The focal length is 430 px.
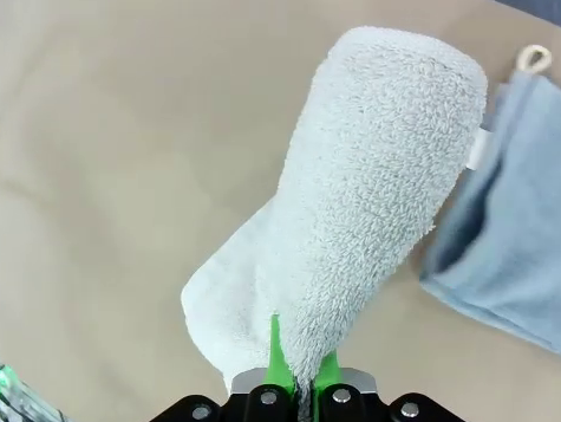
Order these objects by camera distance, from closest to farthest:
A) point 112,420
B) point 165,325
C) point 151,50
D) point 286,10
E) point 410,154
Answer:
point 410,154 < point 286,10 < point 151,50 < point 165,325 < point 112,420

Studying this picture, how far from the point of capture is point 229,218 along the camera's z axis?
372 mm

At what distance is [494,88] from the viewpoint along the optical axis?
28.6 centimetres

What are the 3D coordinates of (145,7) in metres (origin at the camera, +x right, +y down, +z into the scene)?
(-0.132, -0.201, 0.376)

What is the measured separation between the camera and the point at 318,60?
32.8cm

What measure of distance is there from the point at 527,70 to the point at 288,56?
18.8cm

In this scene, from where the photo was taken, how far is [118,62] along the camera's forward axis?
1.289 ft

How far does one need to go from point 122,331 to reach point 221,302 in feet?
1.072

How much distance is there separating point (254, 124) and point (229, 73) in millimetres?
51

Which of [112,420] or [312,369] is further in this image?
[112,420]

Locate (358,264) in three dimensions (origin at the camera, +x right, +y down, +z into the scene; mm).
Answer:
(22, 15, 122)

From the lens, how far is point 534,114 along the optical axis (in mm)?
261

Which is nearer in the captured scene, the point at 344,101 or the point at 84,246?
the point at 344,101

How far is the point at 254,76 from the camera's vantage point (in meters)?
0.348

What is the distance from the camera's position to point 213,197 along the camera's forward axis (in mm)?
375

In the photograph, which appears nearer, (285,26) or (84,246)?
(285,26)

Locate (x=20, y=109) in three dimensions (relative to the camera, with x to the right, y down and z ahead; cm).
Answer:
(-31.9, -12.9, 45.2)

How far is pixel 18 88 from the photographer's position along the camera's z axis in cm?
45.1

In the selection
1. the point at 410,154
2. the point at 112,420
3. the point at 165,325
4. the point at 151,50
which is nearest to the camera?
the point at 410,154

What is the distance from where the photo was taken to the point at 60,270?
18.06 inches

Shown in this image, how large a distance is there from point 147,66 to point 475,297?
1.140ft

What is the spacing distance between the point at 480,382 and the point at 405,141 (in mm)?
291

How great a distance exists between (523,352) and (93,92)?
0.473 meters
